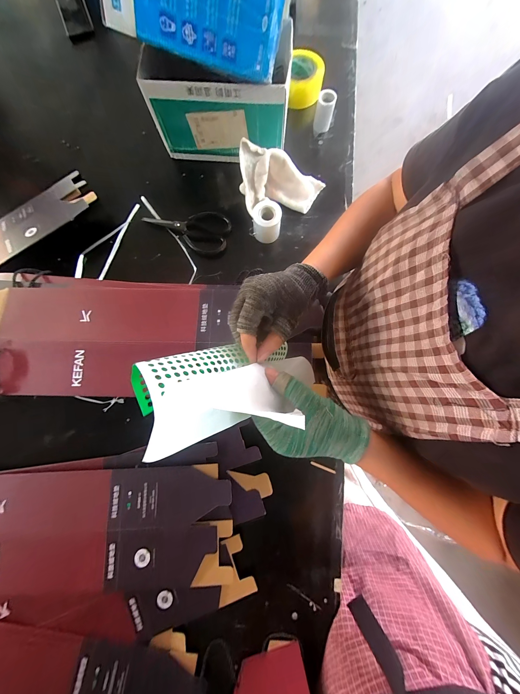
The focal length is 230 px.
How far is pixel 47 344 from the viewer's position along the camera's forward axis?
1.371ft

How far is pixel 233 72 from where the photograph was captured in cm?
42.9

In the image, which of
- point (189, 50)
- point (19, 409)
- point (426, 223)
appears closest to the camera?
point (426, 223)

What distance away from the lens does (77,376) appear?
41.2 centimetres

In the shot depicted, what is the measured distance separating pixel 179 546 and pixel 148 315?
422mm

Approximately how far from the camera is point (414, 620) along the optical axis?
0.39 meters

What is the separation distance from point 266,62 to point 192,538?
2.810 ft

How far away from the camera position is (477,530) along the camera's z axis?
248 mm

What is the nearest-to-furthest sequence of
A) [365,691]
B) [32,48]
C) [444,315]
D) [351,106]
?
[444,315], [365,691], [351,106], [32,48]

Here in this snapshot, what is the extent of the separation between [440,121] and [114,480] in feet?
9.63

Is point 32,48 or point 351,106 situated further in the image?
point 32,48

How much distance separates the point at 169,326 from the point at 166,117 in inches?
19.63

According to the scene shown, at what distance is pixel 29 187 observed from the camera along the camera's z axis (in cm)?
66.7

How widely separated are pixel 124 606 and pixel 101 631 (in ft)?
0.19

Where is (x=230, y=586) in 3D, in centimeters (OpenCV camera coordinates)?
(-5.3, 42.9, 42.0)

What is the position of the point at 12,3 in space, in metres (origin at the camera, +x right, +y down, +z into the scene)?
(-0.741, -1.026, 0.702)

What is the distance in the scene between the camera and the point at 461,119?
0.24 metres

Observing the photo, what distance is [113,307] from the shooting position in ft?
1.44

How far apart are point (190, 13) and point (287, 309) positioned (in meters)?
0.52

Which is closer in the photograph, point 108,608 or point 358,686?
point 358,686

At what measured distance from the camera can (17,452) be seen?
0.49 metres

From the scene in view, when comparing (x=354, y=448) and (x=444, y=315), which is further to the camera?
(x=354, y=448)

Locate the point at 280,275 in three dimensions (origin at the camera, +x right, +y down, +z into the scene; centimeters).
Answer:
(2.2, -7.7, 25.3)
